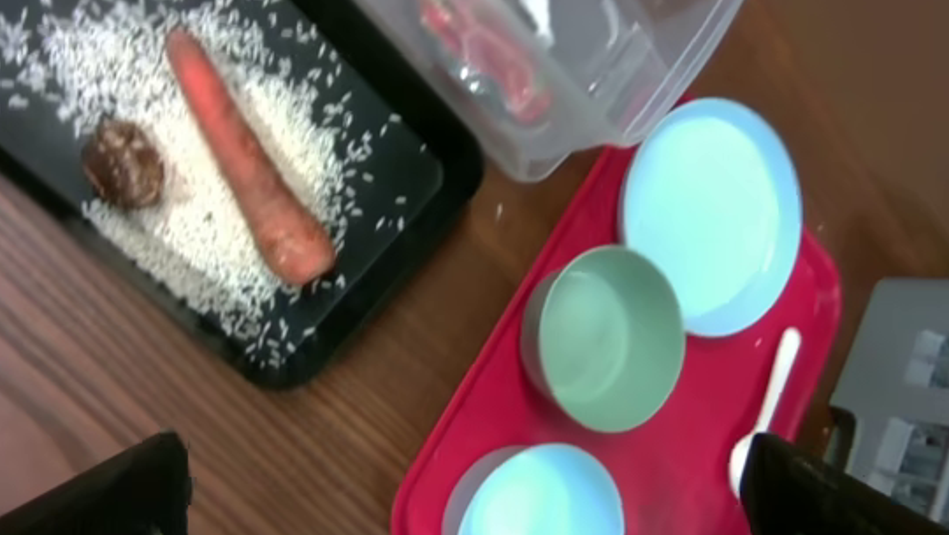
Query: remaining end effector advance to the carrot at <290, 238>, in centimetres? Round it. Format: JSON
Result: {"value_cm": 19}
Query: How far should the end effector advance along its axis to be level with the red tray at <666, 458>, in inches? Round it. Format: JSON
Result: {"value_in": 10}
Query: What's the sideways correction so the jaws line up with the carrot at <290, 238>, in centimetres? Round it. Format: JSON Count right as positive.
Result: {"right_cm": -9}
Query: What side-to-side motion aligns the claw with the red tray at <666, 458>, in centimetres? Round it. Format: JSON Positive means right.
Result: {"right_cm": 15}
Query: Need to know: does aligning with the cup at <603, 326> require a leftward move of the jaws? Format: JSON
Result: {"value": false}
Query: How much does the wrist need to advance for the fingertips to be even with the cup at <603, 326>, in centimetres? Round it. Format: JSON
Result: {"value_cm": 28}
